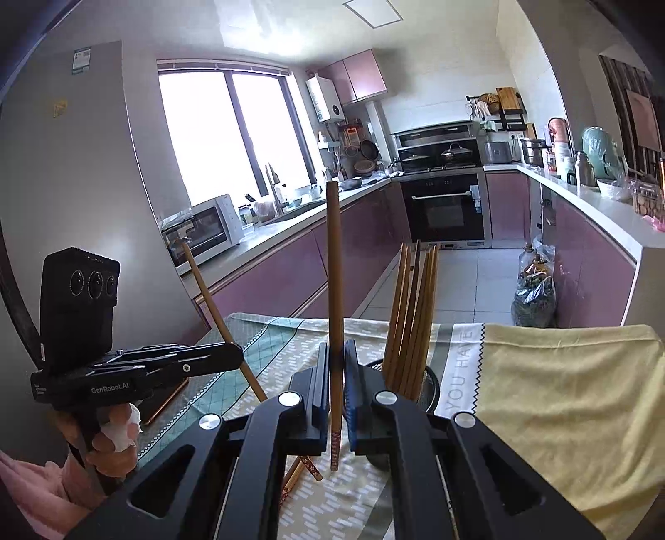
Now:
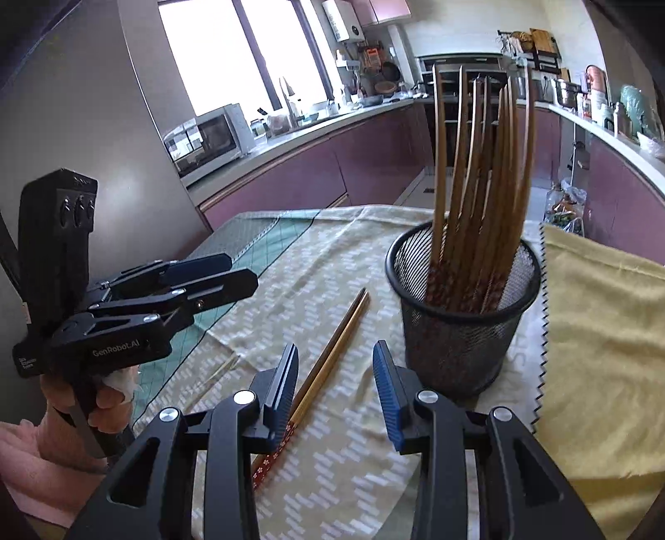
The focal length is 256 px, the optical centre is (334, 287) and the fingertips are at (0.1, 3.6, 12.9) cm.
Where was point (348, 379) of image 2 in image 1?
[324, 460]
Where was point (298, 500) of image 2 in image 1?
[292, 537]
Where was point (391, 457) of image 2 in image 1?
[354, 508]
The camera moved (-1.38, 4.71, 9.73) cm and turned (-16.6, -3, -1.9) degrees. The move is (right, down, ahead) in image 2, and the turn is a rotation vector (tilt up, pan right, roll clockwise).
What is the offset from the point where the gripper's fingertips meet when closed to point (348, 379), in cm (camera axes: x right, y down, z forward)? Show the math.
Match in image 1: (324, 460)
Lens distortion: too large to triangulate
Depth ~ 19.8 cm
Right of the camera ~ 1.1 cm
Down from the camera ~ 7.5 cm
From the fingertips = (right, down, depth) - fingertips = (1.1, 7.5, 19.8) - (0.1, 3.6, 12.9) = (1.0, 3.9, 6.9) cm
Is that point where the fingertips would close? no
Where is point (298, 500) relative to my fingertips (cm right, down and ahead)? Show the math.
Match in image 1: (292, 537)
Lens distortion: too large to triangulate
Depth ~ 13.1 cm
Right of the camera ~ -2.5 cm
Down from the camera ~ 14.8 cm
From the fingertips = (right, down, depth) - fingertips = (-2.5, 14.8, 13.1) - (0.1, 3.6, 12.9) = (-2.6, 11.2, 0.2) cm
Is that point where the fingertips would close? no
